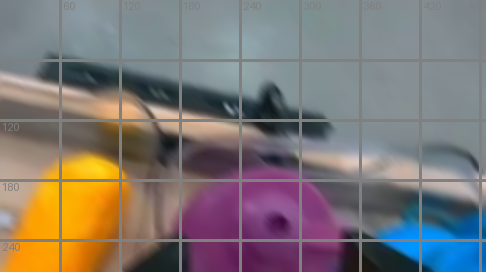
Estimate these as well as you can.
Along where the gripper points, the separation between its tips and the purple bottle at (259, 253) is 27 millimeters.
